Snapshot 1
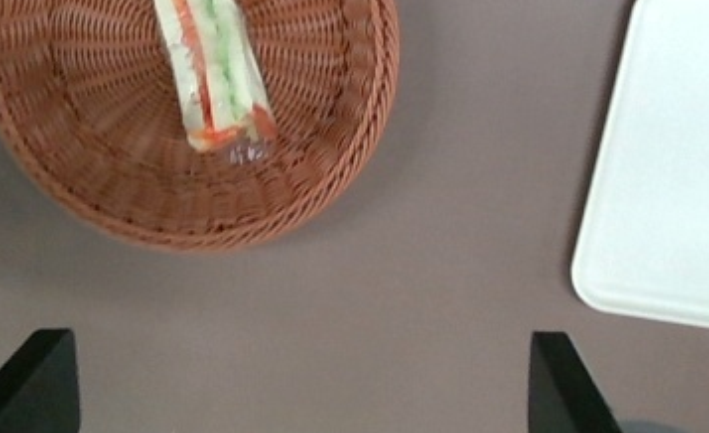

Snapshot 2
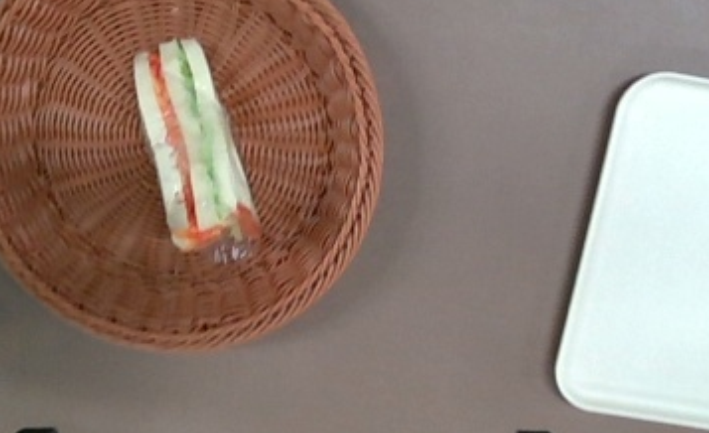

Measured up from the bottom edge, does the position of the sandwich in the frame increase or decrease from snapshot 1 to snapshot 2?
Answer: Decrease
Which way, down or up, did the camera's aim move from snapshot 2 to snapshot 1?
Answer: Down
